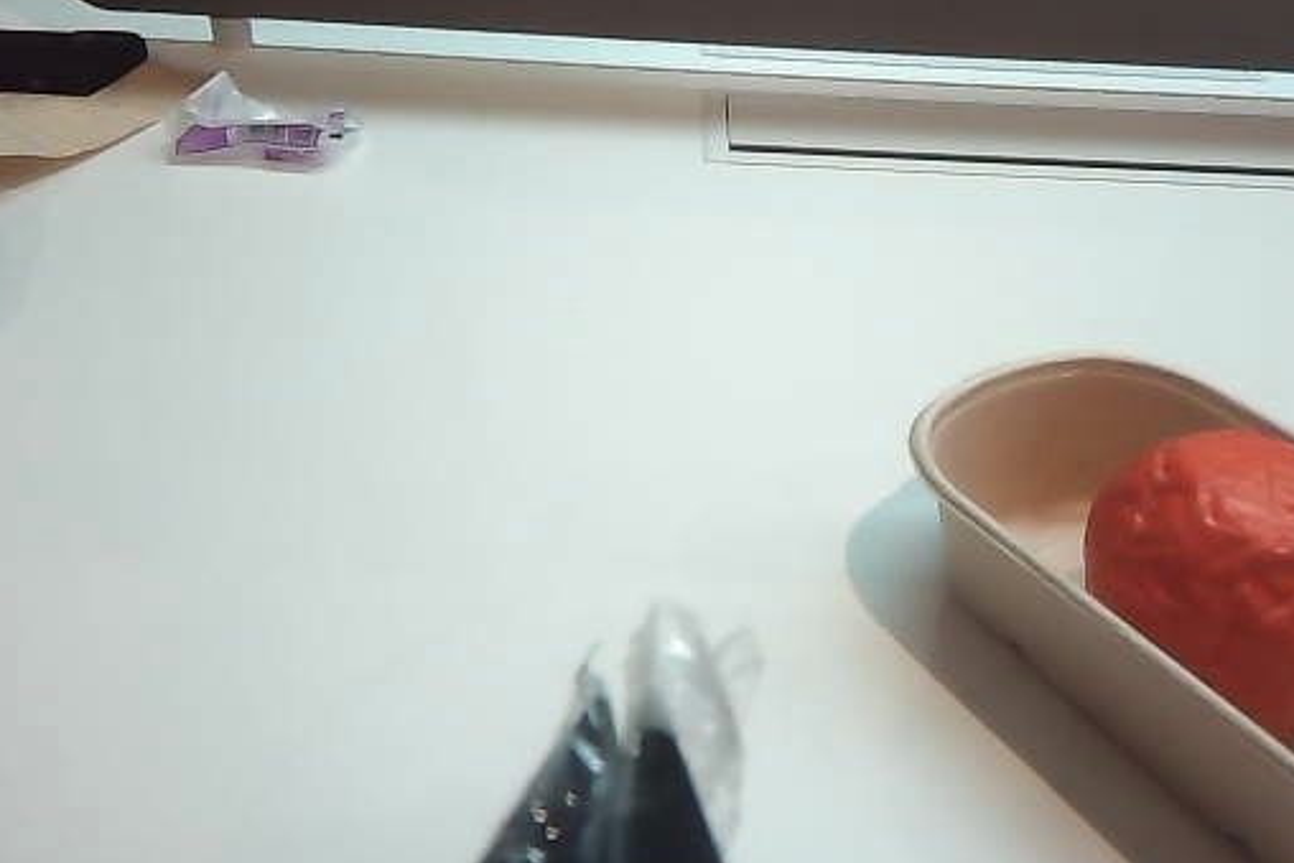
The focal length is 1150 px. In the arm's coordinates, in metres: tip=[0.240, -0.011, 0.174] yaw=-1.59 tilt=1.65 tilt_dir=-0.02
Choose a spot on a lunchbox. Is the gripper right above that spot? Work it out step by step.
Lunchbox: pixel (1020, 428)
Where the gripper would land: below the picture
Gap right in the picture ≈ 0.101 m
Gap up in the picture ≈ 0.241 m
Picture right, in the arm's axes = (cos(yaw), sin(yaw)) = (cos(-1.59), sin(-1.59)) = (-0.019, -1.000)
Picture up, in the arm's axes = (-sin(yaw), cos(yaw)) = (1.000, -0.019)
Move = gap right * picture right + gap up * picture up = 0.101 * (-0.019, -1.000) + 0.241 * (1.000, -0.019) = (0.239, -0.106) m
Goal = tip + move = (0.240, -0.011) + (0.239, -0.106) = (0.479, -0.117) m
Distance to move = sqrt(0.239^2 + (-0.106)^2) = 0.261 m
Lined up (within 0.02 m)? 0.261 >= 0.02, so no
